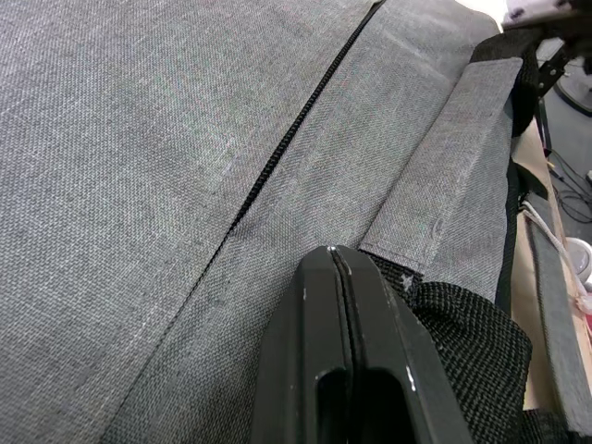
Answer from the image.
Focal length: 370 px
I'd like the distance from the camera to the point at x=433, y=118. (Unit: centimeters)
13.9 centimeters
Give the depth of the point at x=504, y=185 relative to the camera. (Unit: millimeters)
137 millimeters
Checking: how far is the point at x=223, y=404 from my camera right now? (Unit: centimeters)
7.6 centimeters
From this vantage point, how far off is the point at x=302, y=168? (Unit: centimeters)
10.6 centimeters
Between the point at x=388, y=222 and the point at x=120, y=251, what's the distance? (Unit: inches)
2.8 inches
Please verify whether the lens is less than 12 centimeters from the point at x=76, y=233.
yes
